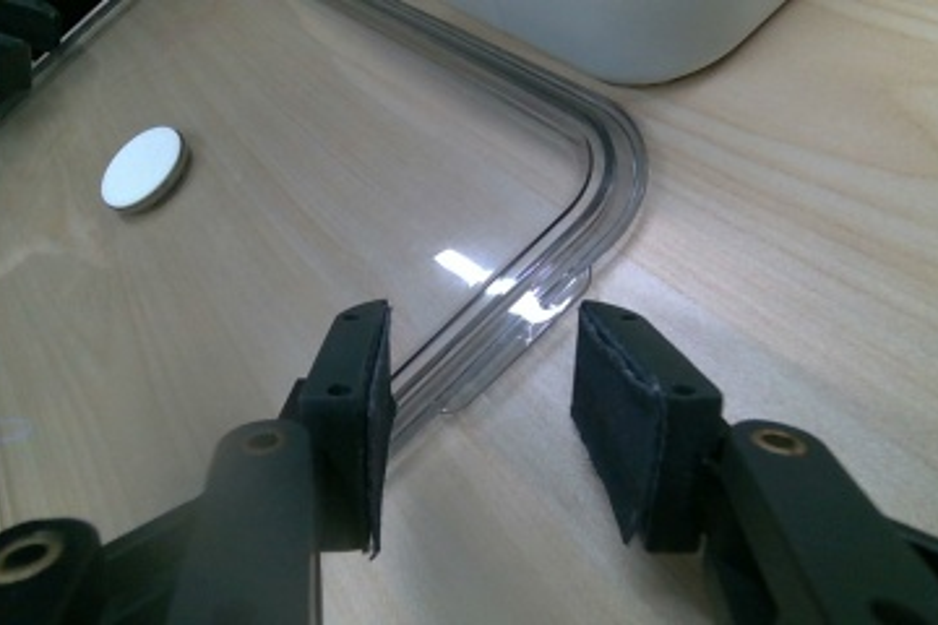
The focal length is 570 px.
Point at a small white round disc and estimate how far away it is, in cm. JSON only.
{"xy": [144, 167], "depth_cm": 19.9}
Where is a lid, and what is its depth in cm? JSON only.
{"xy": [410, 175], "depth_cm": 15.4}
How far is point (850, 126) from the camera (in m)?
0.113
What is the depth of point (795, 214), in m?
0.109
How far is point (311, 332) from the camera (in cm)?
14.3
